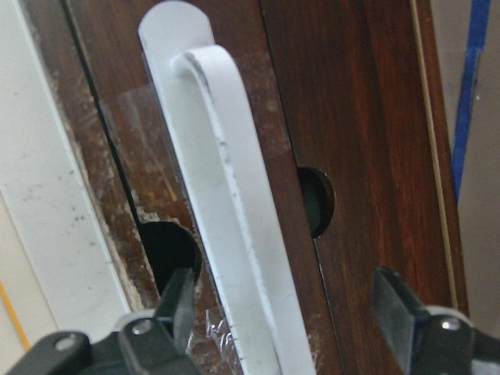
the handle located at <226, 228> vertical displacement from fingertip boresight, wrist camera: Up by 2 centimetres.
L/R of the handle located at <226, 228> w.r.t. gripper: Left.
